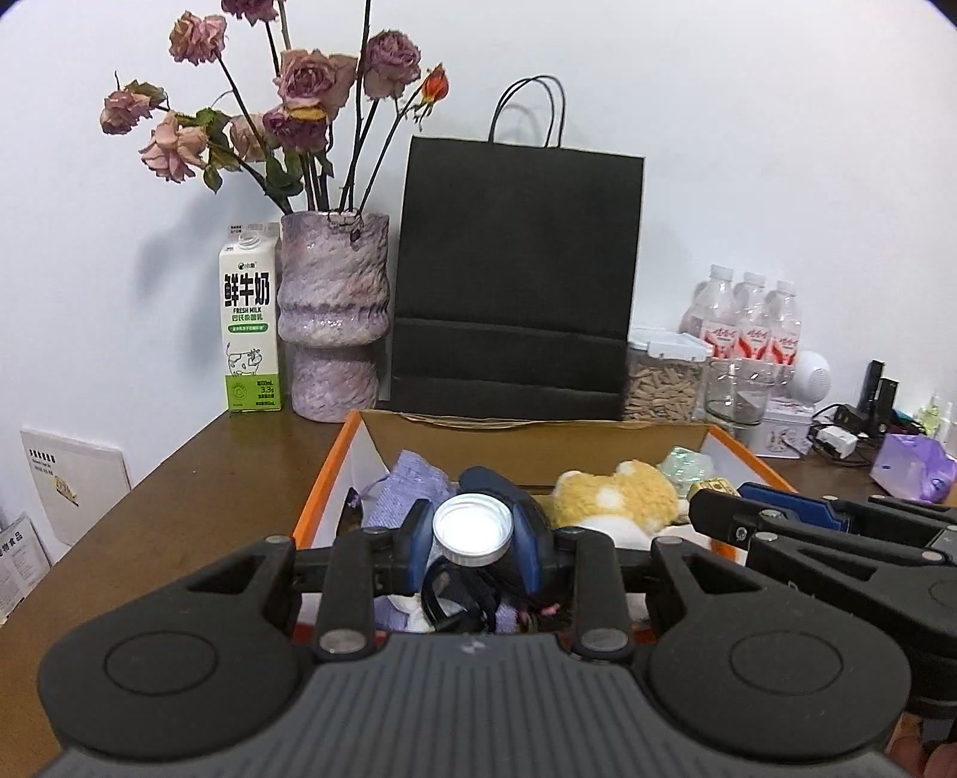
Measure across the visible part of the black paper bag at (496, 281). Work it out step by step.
Physical size ≈ 25.6 cm
Edges: (395, 273), (633, 292)
Size in pixels = √((633 - 395)² + (292 - 273)²) = 239 px
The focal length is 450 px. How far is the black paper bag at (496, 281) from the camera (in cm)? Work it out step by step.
Distance = focal length · physical size / size in pixels = 450 · 25.6 / 239 = 48.2 cm
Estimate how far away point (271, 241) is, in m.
0.474
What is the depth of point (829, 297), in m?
0.551
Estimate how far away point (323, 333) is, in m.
0.459
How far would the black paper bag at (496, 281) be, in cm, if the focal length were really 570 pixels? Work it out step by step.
Distance = focal length · physical size / size in pixels = 570 · 25.6 / 239 = 61.1 cm
